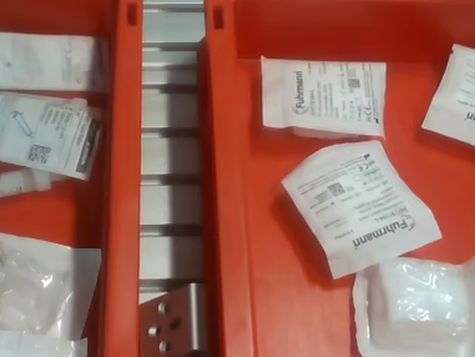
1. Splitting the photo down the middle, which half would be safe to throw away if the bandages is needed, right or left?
left
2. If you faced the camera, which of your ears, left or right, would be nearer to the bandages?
left
